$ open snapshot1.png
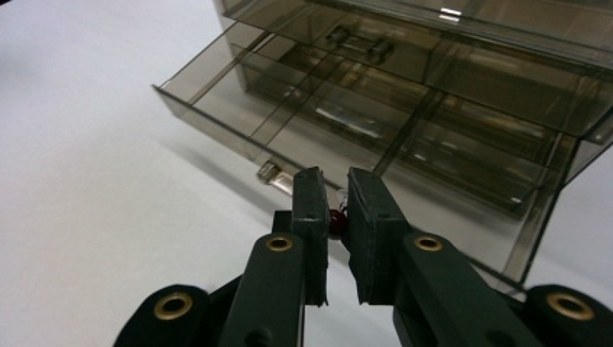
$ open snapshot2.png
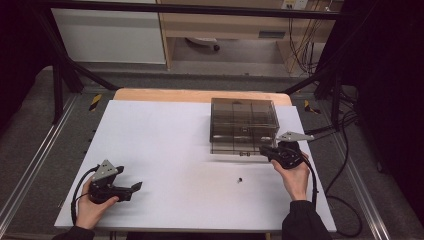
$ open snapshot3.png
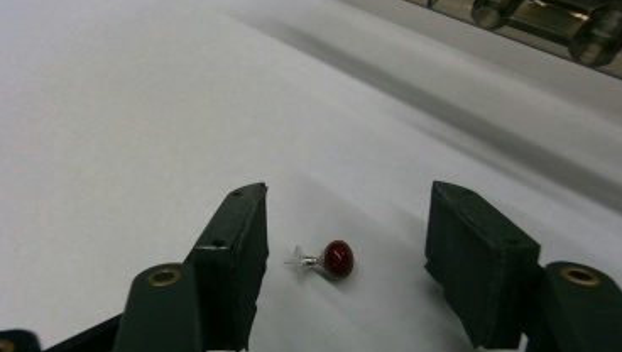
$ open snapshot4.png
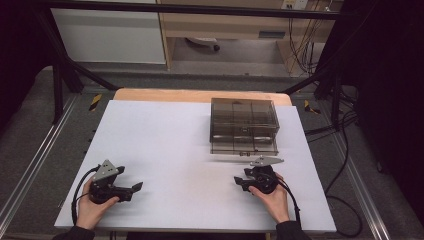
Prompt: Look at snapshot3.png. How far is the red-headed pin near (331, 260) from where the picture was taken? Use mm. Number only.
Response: 108

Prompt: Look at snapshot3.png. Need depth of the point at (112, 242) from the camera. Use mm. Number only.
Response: 132

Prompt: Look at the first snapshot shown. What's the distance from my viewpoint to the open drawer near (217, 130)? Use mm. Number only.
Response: 186

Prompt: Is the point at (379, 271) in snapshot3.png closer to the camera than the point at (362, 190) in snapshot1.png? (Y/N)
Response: N.

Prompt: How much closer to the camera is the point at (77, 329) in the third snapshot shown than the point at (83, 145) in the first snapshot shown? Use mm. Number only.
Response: 146

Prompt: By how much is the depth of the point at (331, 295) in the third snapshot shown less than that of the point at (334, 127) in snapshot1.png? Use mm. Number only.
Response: 133

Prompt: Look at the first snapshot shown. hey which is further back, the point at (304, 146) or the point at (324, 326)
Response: point at (304, 146)

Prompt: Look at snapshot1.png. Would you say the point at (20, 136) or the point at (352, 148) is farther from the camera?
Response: point at (20, 136)

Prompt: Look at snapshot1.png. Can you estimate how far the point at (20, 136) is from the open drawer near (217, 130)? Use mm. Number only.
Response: 222

